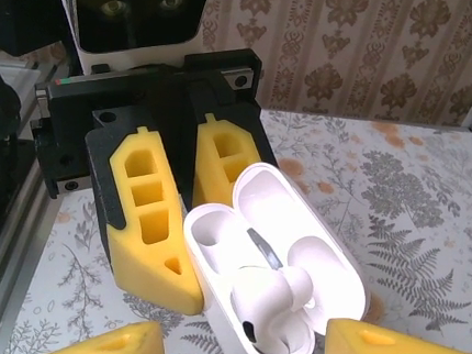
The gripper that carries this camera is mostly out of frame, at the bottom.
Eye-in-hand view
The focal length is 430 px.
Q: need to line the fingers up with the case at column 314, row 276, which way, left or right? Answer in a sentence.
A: With the gripper as reference, the case at column 314, row 276 sits to the right.
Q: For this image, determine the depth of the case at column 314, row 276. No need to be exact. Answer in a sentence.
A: From the viewpoint of this photo, the case at column 314, row 276 is 13 cm away.
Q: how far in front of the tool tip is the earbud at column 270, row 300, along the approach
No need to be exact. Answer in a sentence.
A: Looking down the gripper's axis, the fingertips are behind the earbud at column 270, row 300 by 2 cm.
